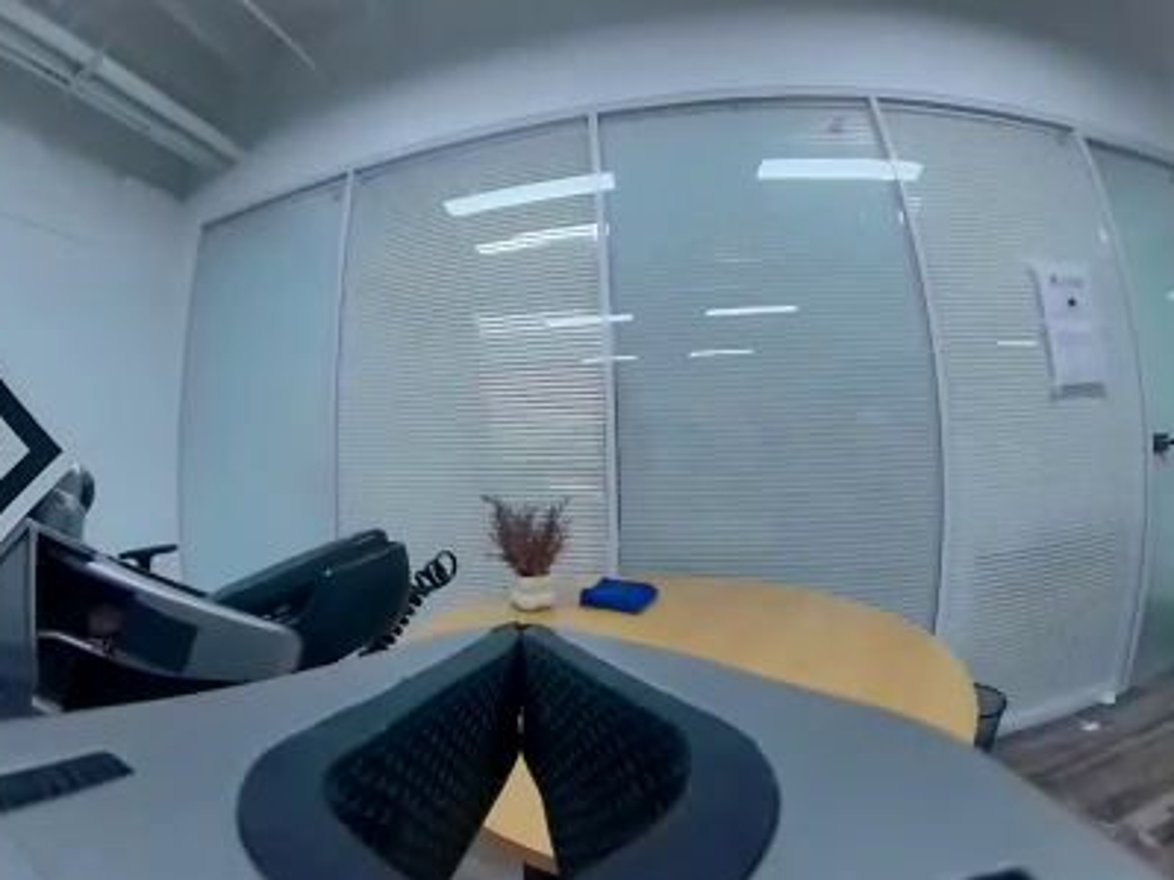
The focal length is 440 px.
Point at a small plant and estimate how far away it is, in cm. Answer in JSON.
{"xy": [531, 537], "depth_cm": 94.3}
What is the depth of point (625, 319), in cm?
138.5
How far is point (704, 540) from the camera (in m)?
1.270
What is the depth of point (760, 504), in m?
1.232
